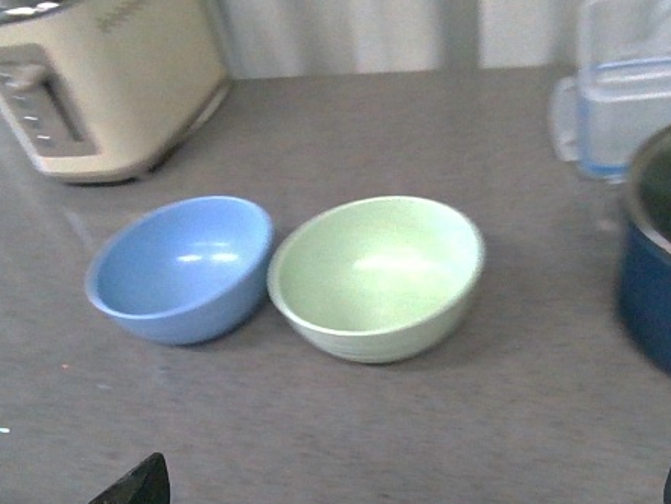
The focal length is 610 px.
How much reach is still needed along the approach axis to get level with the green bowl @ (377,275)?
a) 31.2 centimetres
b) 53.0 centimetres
a
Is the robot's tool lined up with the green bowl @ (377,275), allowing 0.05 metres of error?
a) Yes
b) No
b
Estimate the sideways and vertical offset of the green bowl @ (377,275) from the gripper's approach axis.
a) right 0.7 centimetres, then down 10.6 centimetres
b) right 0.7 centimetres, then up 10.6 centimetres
a
